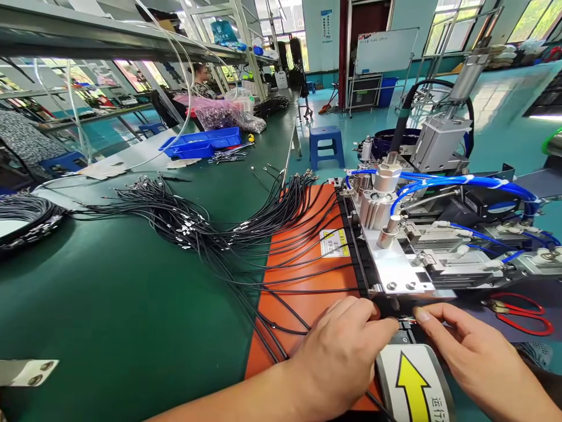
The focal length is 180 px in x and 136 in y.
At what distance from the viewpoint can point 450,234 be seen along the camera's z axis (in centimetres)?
26.6

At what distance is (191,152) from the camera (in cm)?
87.9

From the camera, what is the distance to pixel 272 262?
342mm

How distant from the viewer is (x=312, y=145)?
1955 millimetres

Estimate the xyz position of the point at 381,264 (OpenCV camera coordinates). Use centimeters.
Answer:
(12.6, 8.9, 21.5)

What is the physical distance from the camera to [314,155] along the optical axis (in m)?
1.964

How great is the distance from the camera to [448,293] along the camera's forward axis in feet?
0.686

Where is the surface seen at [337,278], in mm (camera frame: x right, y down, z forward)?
(92, 144, 285)

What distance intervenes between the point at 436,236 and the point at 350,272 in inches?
6.57

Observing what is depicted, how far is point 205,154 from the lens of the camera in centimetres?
88.8

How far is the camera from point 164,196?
63.0cm

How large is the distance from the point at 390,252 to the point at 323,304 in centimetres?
13.6

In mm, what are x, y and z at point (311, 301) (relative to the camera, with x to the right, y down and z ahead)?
(46, 175, 264)

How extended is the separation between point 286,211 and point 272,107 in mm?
1551

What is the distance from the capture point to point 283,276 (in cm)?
31.1
